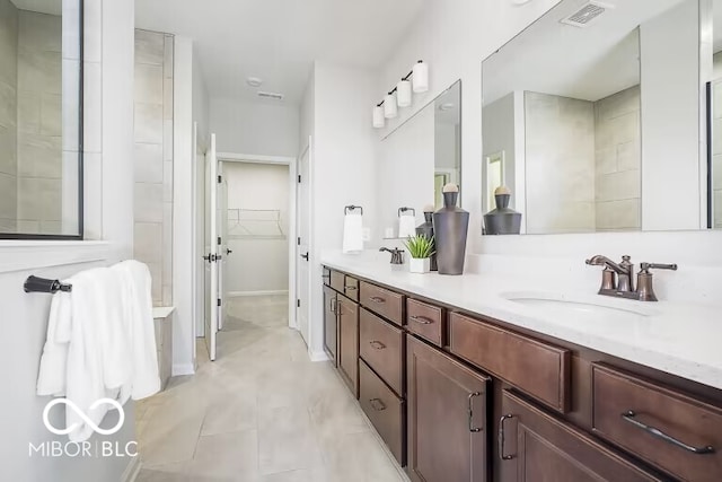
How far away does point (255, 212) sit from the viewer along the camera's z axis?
22.4ft

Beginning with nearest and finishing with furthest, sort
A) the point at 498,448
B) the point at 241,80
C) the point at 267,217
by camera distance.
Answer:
the point at 498,448 → the point at 241,80 → the point at 267,217

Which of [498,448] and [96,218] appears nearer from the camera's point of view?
[498,448]

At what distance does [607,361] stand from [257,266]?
6.64 meters

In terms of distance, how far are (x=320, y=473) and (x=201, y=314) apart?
2756mm

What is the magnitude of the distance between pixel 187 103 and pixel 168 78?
0.24m

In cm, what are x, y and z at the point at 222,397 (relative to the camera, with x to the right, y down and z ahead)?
(-93, 106, 240)

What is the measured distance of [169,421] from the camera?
2.08 meters

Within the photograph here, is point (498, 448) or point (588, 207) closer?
point (498, 448)

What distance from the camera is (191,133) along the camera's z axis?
116 inches

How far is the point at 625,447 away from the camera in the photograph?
0.61 meters

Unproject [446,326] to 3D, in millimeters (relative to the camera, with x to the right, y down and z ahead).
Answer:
(282, 284, 1178)

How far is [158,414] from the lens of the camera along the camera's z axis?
85.2 inches

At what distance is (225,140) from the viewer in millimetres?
4020

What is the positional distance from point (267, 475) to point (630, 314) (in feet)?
5.10

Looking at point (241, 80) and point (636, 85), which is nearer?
point (636, 85)

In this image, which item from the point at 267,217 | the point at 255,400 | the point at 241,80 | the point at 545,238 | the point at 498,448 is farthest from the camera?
the point at 267,217

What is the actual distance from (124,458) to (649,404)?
1.84 m

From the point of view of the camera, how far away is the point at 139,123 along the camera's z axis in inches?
111

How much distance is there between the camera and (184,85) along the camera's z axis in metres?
2.89

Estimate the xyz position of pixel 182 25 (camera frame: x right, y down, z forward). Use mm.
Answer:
(-1367, -1648, 2723)

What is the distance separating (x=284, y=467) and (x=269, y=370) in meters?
1.31

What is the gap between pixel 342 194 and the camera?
3262 mm
